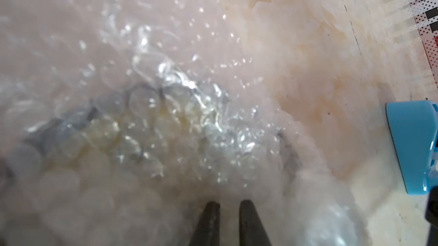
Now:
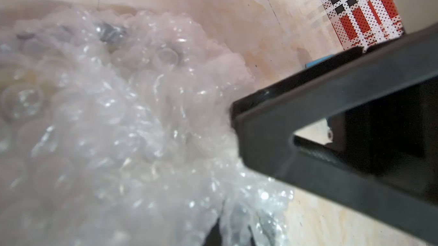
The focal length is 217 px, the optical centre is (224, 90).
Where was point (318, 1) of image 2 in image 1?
[409, 12]
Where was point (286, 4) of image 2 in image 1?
[370, 25]
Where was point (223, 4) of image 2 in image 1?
[302, 38]
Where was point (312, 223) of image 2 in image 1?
out of view
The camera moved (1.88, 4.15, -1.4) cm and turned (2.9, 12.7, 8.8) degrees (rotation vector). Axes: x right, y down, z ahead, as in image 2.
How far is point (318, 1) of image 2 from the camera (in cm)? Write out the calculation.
Match in image 1: (409, 12)
Lens distortion: small, but non-square pixels can throw off triangulation
Estimated depth: about 63.6 cm
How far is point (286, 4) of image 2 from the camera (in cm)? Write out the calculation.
Match in image 1: (370, 25)
Lens distortion: small, but non-square pixels can throw off triangulation
Estimated depth: about 38.0 cm
